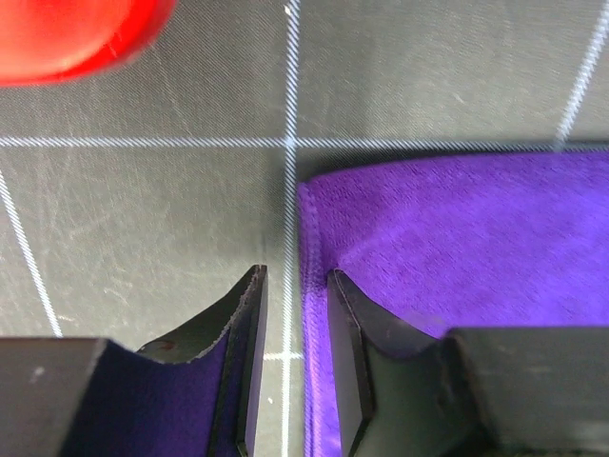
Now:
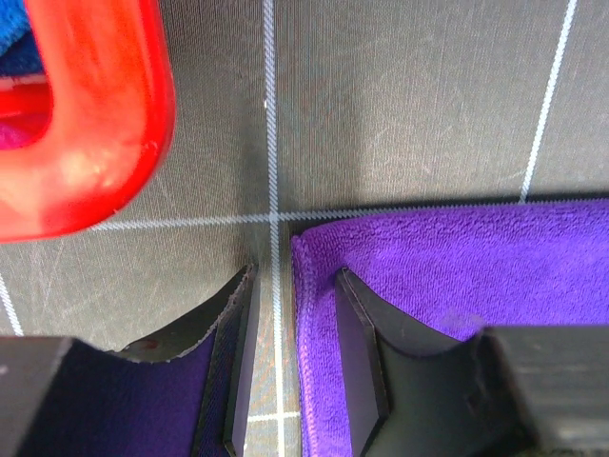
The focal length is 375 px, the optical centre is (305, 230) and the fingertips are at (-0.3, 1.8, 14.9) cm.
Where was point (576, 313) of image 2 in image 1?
[601, 275]
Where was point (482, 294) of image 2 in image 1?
[500, 249]
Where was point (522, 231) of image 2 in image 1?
[549, 182]
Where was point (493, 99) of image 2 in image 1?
[544, 18]
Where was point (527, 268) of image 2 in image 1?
[550, 223]
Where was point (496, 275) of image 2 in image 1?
[516, 230]
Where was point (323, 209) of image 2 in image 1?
[343, 137]
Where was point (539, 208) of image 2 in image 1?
[571, 156]
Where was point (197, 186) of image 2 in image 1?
[210, 102]
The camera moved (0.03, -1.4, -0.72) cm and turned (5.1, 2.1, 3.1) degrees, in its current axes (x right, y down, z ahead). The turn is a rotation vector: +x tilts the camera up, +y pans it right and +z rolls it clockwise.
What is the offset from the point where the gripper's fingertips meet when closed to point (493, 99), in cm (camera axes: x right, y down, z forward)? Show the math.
Same point in image 1: (544, 18)
Lens distortion: small
With the camera's turn undone = (544, 18) rotated by (-5.1, -2.1, -3.1) degrees = (505, 53)
Shift in y = 53 - 99 = -46 px
Pixels from centre = 53 - 230 = -177 px
Depth = (focal length * move down - pixels from centre * move ahead) / shift = (375 * (-1.4) - (-177) * (-0.72)) / (-46) = (-525 - 127.44) / (-46) = -652.44 / (-46) = 14.2 cm
Right of the camera = (x - centre x) * depth / focal length = (493 - 305) * 14.2 / 375 = 7.1 cm
Down from the camera = (y - centre y) * depth / focal length = (99 - 230) * 14.2 / 375 = -5.0 cm
From the fingertips = (right, down, depth) - fingertips = (7.1, -5.0, 14.2) - (-0.3, 1.8, 14.9) = (7.4, -6.8, -0.7) cm
Between the fingers? no
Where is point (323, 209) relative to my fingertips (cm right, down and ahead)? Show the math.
Same point in image 1: (343, 137)
Lens distortion: small
With the camera's turn undone = (343, 137) rotated by (-5.1, -2.1, -3.1) degrees = (325, 170)
Shift in y = 170 - 209 = -39 px
Pixels from centre = 170 - 230 = -60 px
Depth = (focal length * move down - pixels from centre * move ahead) / shift = (375 * (-1.4) - (-60) * (-0.72)) / (-39) = (-525 - 43.2) / (-39) = -568.2 / (-39) = 14.6 cm
Right of the camera = (x - centre x) * depth / focal length = (323 - 305) * 14.6 / 375 = 0.7 cm
Down from the camera = (y - centre y) * depth / focal length = (209 - 230) * 14.6 / 375 = -0.8 cm
From the fingertips = (right, down, depth) - fingertips = (0.7, -0.8, 14.6) - (-0.3, 1.8, 14.9) = (1.0, -2.6, -0.3) cm
Between the fingers? no
